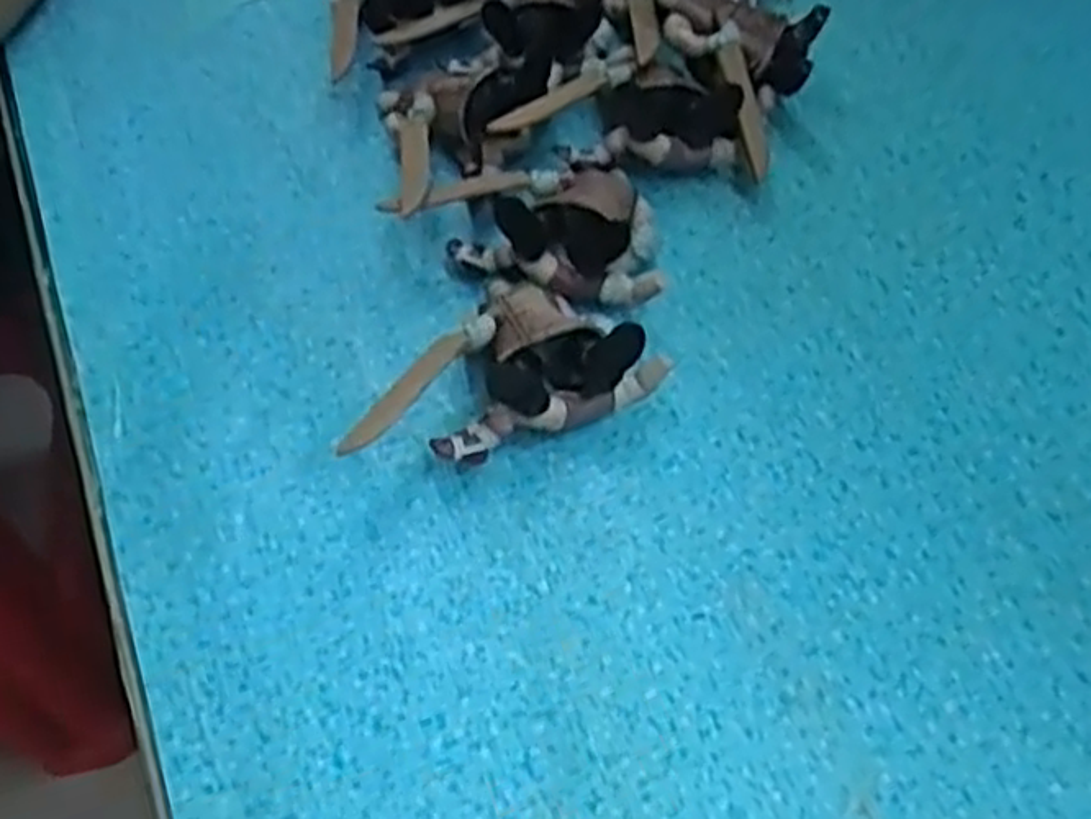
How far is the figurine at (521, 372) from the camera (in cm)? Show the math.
Edges: (337, 445), (645, 336)
Physical span ≈ 8.8 cm
Apparent span = √((645 - 337)² + (445 - 336)²) = 327 px
Focal length ≈ 1060 px
Distance = focal length × physical span / apparent span = 1060 × 8.8 / 327 = 28.5 cm
